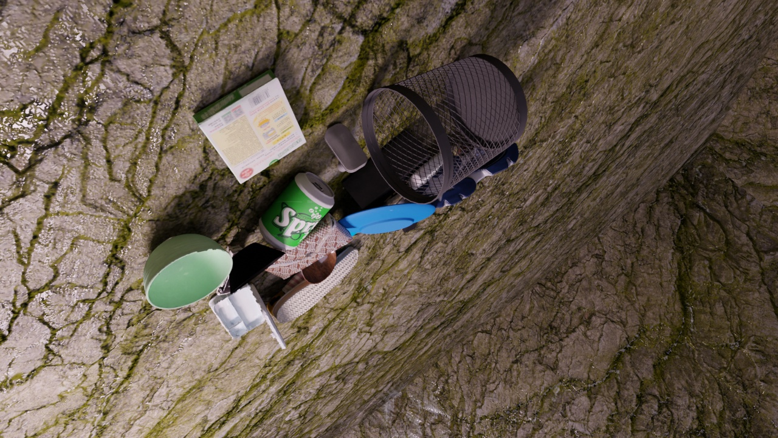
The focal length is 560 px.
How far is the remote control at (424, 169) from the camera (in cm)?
117.0
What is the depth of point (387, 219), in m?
1.209
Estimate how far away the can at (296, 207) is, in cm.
104.3
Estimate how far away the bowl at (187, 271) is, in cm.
96.0
